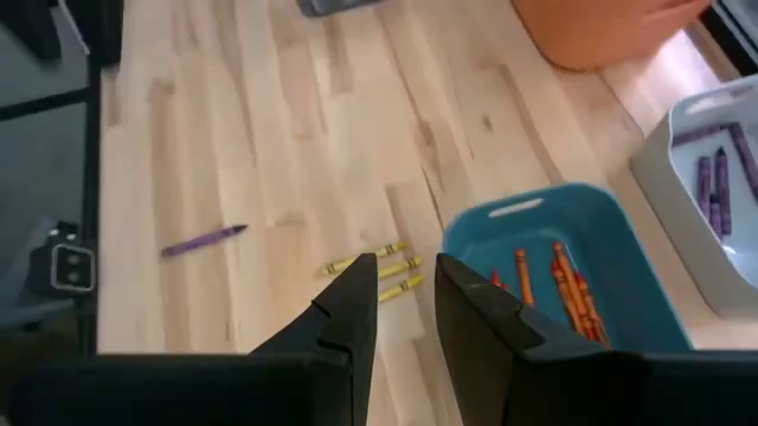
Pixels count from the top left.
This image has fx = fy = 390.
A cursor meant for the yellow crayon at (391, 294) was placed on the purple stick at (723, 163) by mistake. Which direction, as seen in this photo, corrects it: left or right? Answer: Left.
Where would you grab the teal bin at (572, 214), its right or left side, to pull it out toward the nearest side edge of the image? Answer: Right.
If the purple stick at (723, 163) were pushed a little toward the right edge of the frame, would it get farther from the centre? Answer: Yes.
